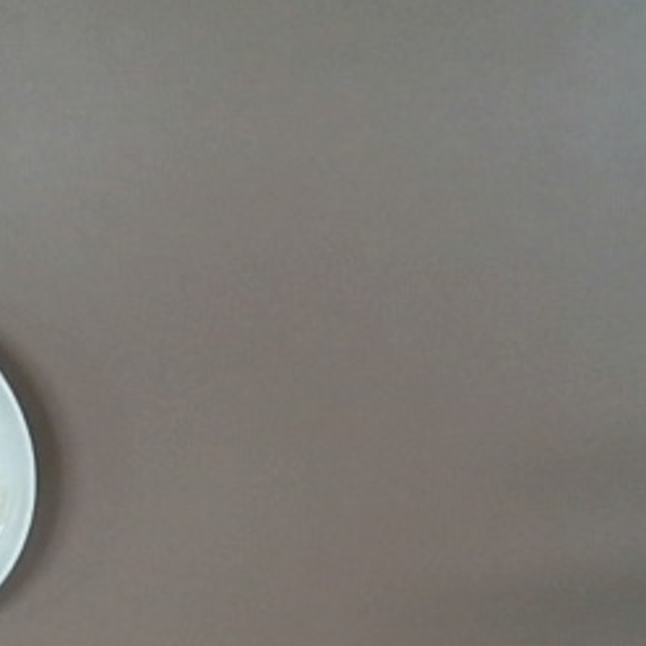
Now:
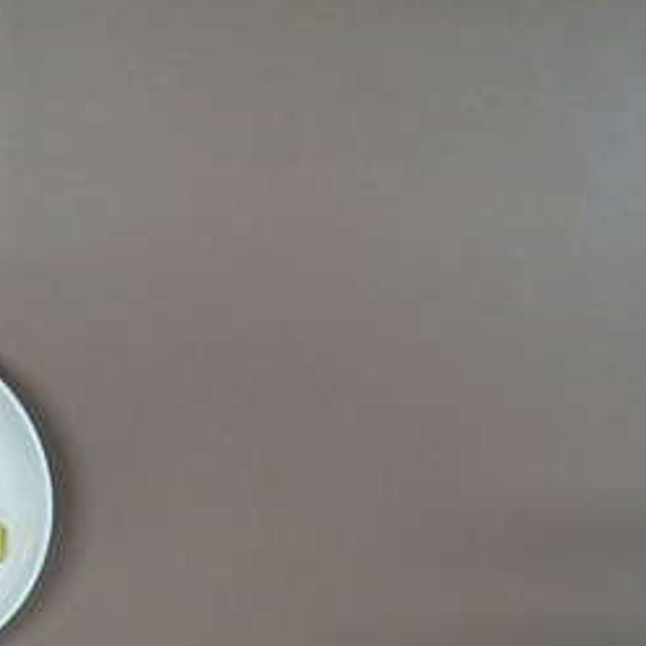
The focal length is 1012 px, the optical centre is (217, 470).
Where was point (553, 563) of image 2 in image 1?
[567, 487]
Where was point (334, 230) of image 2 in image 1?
[305, 151]
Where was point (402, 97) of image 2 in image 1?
[365, 0]
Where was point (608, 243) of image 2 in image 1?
[601, 138]
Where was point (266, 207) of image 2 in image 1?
[231, 132]
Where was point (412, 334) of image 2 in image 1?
[397, 255]
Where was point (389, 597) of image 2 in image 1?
[395, 534]
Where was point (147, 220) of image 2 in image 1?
[107, 158]
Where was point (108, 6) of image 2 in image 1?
out of view
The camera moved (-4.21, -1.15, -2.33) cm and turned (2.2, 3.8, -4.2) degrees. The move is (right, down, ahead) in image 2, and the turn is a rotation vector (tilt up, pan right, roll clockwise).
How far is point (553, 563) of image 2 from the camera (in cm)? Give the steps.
Match in image 1: (567, 487)
Lens distortion: small
Without the rotation = (567, 487) rotated by (-2.2, -3.8, 4.2) degrees = (491, 548)
Parallax in x = 491 - 553 = -62 px
Pixels from centre = 491 - 217 = 274 px
Depth = (focal length * move right - pixels from centre * move ahead) / parallax = (1012 * (-4.21) - 274 * (-2.33)) / (-62) = (-4260.52 - (-638.42)) / (-62) = -3622.1 / (-62) = 58.4 cm
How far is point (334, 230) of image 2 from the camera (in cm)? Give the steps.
Match in image 1: (305, 151)
Lens distortion: small
Without the rotation = (305, 151) rotated by (-2.2, -3.8, 4.2) degrees = (258, 199)
Parallax in x = 258 - 334 = -76 px
Pixels from centre = 258 - 217 = 41 px
Depth = (focal length * move right - pixels from centre * move ahead) / parallax = (1012 * (-4.21) - 41 * (-2.33)) / (-76) = (-4260.52 - (-95.53)) / (-76) = -4164.99 / (-76) = 54.8 cm
